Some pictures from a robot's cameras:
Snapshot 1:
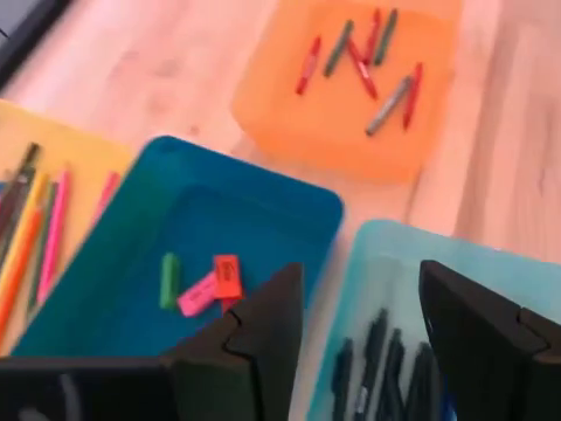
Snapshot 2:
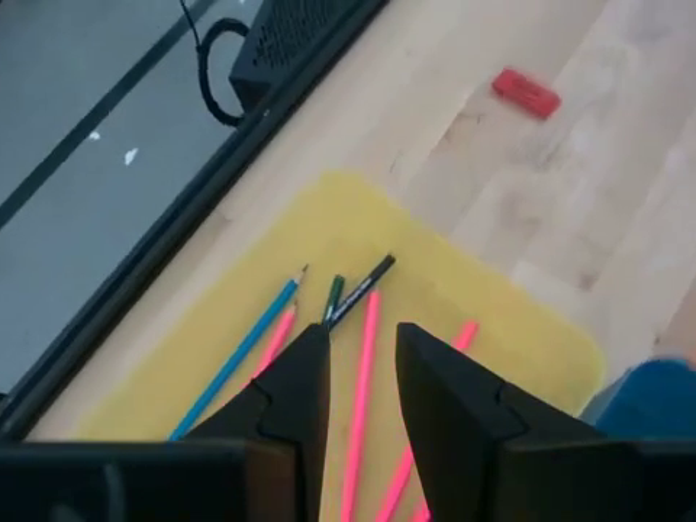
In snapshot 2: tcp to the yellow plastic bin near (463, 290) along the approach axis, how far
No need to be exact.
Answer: 19 cm ahead.
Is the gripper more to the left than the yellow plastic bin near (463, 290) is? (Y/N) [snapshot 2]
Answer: Y
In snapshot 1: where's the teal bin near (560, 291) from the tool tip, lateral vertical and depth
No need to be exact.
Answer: It needs 19 cm to the right, 12 cm down and 19 cm forward.
